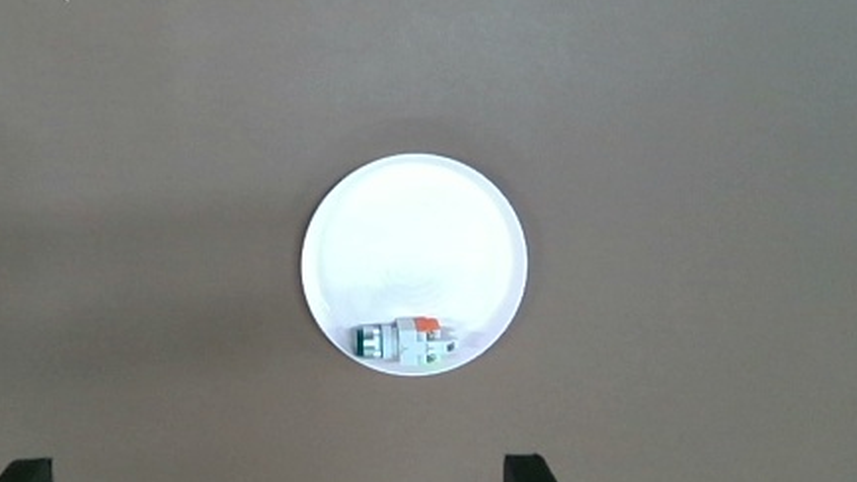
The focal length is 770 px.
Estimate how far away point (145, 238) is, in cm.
64.2
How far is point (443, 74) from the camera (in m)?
0.627
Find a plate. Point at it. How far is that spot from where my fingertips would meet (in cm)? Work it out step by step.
Where the fingertips would meet: pixel (279, 471), depth ~ 16.4 cm
Plate: pixel (415, 238), depth ~ 64.0 cm
Ahead = object depth - fingertip depth = 64.0 - 16.4 = 47.6 cm
Right of the fingertips ~ 8.2 cm
Down from the fingertips ~ -2.2 cm
Total distance = sqrt(ahead**2 + right**2 + down**2) = sqrt(47.6**2 + 8.2**2 + (-2.2)**2) = 48.4 cm
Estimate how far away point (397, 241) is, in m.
0.640
